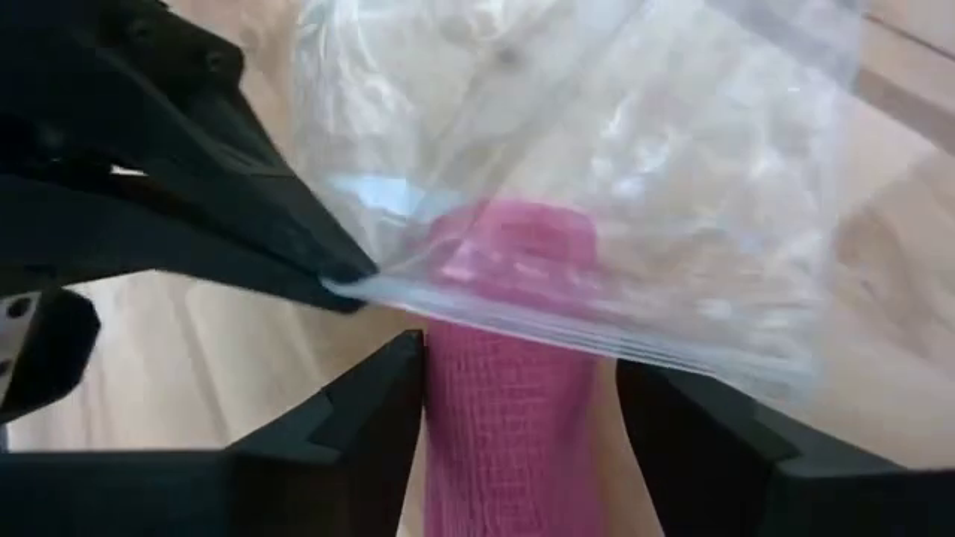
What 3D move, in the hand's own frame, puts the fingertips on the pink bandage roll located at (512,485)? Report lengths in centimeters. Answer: left: 0.4, down: 2.1 and back: 1.8
